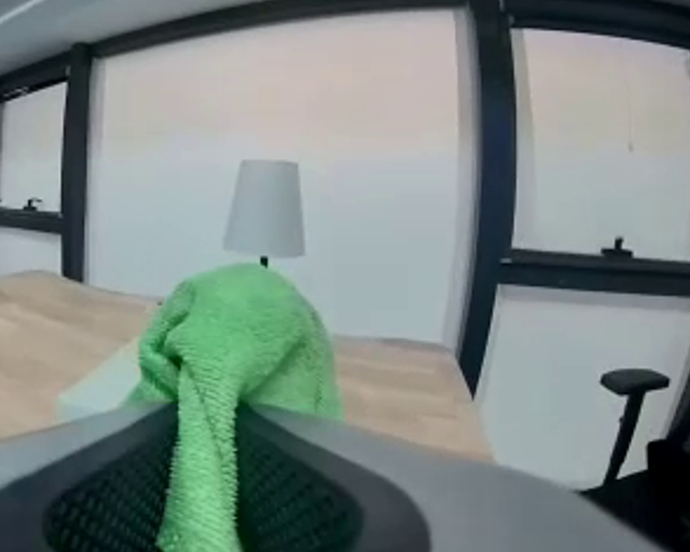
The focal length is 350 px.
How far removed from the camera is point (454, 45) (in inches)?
40.57

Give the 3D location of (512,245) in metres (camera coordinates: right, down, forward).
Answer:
(0.500, -0.081, 1.091)

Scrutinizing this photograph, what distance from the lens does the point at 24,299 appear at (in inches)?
26.94

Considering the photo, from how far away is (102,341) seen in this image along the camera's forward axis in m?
0.585

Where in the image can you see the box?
[97, 381]

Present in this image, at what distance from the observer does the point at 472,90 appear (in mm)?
1046

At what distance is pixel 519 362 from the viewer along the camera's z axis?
1146 mm

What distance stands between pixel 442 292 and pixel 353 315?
0.292m

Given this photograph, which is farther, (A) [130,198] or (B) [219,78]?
(A) [130,198]

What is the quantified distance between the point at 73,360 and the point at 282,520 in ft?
2.008

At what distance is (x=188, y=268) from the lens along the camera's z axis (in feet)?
4.214

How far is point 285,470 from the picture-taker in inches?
3.12

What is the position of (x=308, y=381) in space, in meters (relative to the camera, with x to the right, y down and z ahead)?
(-0.011, 0.036, 0.123)

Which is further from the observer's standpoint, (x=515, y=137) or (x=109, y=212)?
(x=109, y=212)

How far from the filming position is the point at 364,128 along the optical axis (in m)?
1.111

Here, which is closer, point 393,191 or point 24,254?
point 393,191

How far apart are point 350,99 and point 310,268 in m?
0.574

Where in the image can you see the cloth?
[219,407]

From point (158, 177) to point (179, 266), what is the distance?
0.377 m
